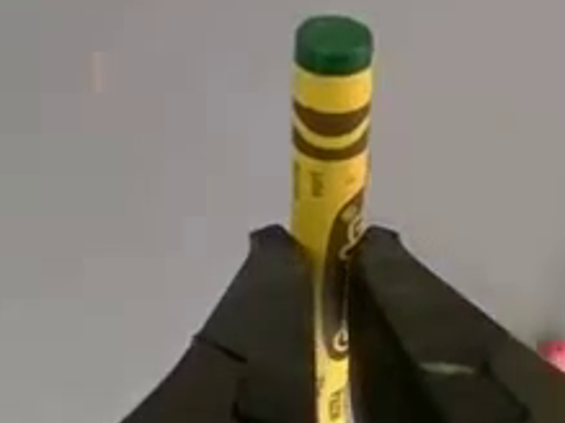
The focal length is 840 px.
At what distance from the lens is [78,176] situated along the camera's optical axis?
19.0 cm

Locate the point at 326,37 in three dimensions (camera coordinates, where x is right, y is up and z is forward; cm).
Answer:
(0.5, 1.9, 8.8)

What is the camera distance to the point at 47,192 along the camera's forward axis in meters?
0.188

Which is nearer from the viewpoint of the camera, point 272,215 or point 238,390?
point 238,390

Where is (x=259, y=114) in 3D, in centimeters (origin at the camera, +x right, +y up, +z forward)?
(-0.6, 2.4, 20.1)

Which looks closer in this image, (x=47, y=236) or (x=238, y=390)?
(x=238, y=390)

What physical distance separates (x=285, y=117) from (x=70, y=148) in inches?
2.05

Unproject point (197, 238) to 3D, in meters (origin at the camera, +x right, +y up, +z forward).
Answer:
(-0.021, -0.006, 0.207)

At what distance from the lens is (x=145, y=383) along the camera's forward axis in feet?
0.713

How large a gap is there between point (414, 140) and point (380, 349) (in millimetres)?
145

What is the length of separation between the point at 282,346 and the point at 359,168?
0.029 metres

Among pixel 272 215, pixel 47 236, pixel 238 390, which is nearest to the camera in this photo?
pixel 238 390

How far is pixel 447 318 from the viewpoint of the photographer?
81mm

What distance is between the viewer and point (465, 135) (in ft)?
0.743

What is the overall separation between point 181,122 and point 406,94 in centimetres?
6.0

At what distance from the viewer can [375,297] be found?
0.279ft

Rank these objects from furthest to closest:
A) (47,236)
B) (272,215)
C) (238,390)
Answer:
(272,215) > (47,236) > (238,390)

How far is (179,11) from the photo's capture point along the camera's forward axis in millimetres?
184

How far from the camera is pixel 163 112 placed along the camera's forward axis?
0.192 m

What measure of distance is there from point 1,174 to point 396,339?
130 mm

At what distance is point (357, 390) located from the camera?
9.2cm
